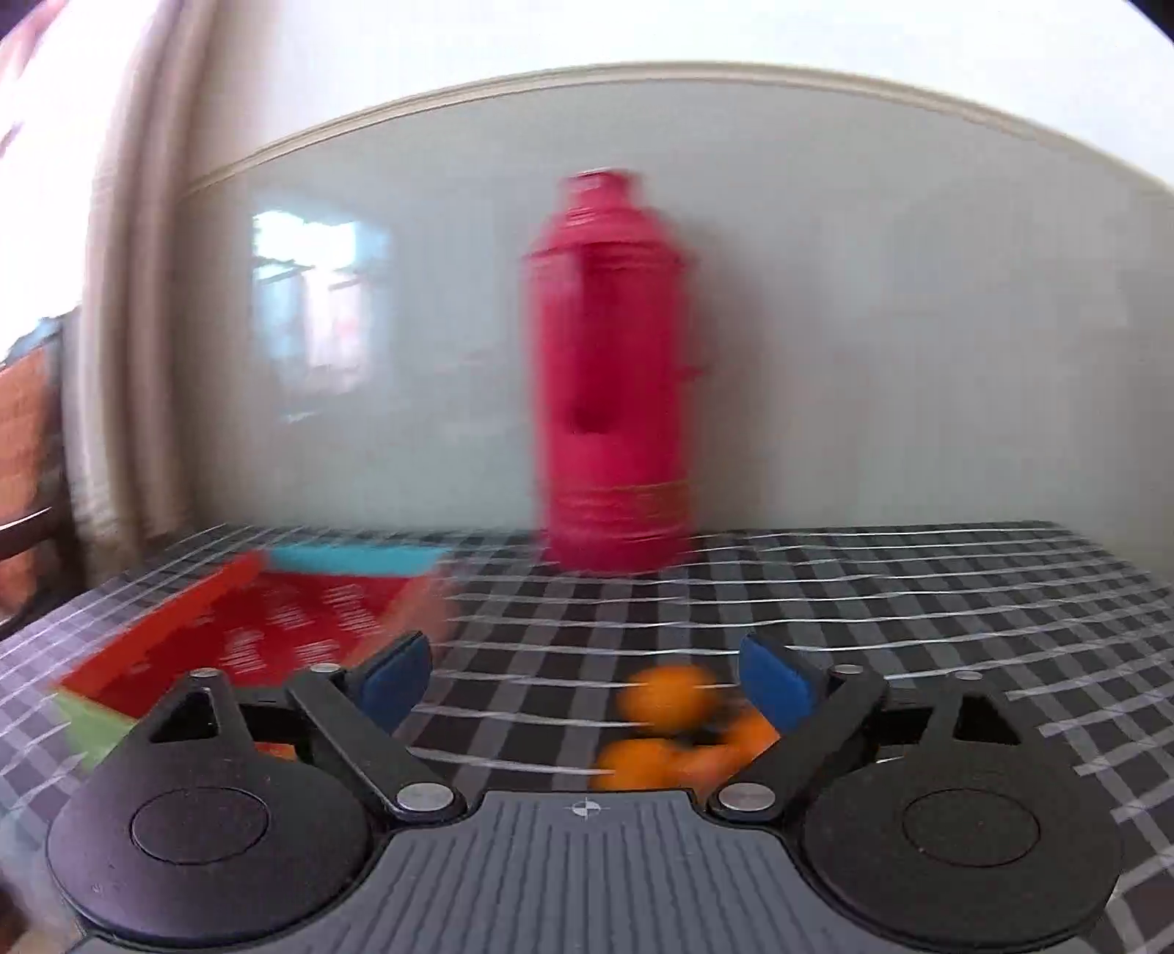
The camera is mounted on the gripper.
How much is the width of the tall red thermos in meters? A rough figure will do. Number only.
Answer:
0.14
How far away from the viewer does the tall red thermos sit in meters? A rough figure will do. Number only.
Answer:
0.42
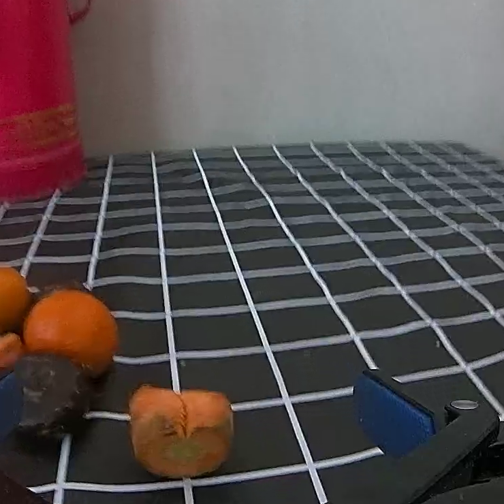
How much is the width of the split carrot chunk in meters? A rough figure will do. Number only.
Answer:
0.03
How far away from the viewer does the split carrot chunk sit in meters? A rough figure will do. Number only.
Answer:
0.16
